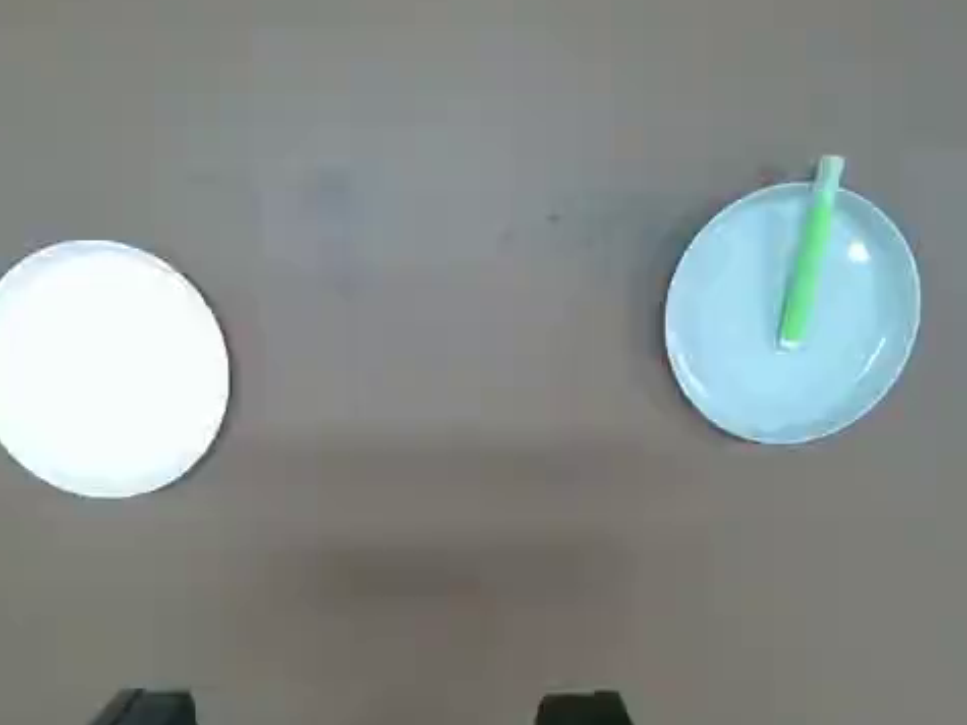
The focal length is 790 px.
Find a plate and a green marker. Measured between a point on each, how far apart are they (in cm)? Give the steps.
Plate: at (770, 396), depth ≈ 58.8 cm
Green marker: at (797, 308), depth ≈ 56.8 cm
Difference across the image ≈ 6.3 cm
Depth difference = 58.8 - 56.8 = 2.0 cm
Straight-line distance = √(difference across the image² + depth difference²) = √(6.3² + 2.0²) = 6.6 cm
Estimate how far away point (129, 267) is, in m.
0.56
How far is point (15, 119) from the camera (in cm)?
54.8
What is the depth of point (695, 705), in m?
0.64
